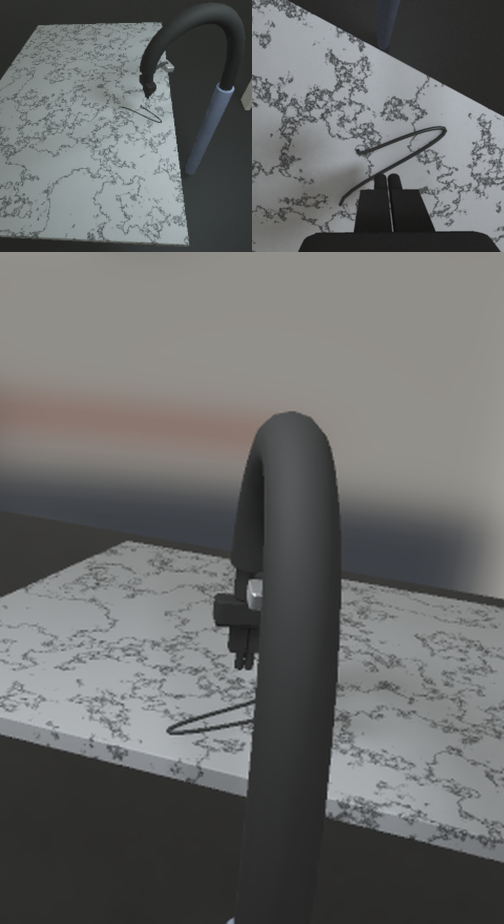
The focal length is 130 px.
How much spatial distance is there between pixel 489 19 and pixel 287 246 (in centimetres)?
161.6

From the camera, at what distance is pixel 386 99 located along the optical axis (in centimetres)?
21.0

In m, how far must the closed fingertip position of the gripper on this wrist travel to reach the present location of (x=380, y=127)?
0.094

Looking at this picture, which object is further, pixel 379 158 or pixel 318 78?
pixel 379 158

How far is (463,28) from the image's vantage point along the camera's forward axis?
1.006m

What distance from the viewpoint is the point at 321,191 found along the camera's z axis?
9.85 inches

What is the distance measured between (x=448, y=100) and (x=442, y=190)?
16.6 centimetres

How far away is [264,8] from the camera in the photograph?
0.179 metres

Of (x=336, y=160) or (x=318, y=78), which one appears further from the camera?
(x=336, y=160)

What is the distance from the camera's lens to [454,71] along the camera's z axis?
108.0cm

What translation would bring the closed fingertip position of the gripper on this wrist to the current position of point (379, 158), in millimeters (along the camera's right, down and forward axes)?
(-7, 1, 91)

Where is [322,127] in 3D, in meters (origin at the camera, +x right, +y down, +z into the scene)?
(-0.090, 0.002, 0.220)

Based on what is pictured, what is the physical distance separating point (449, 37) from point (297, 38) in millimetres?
1191

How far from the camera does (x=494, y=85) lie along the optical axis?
3.646 feet

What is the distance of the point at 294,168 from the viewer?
23.8 cm

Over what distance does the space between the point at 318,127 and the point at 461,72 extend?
123.6 cm

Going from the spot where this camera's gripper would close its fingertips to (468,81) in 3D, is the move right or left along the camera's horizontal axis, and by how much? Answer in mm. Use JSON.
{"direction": "right", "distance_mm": 732}

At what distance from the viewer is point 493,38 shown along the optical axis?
3.361 ft

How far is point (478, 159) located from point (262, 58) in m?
0.378

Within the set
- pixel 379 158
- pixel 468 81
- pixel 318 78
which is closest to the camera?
pixel 318 78

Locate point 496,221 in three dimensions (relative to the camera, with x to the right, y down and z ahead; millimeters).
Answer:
(240, 192, 272)

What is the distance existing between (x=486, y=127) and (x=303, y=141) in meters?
0.306

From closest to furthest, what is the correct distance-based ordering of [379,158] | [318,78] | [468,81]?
[318,78]
[379,158]
[468,81]

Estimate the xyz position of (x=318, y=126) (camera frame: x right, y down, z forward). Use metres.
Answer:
(-0.096, 0.000, 0.219)

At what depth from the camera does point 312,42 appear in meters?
0.189
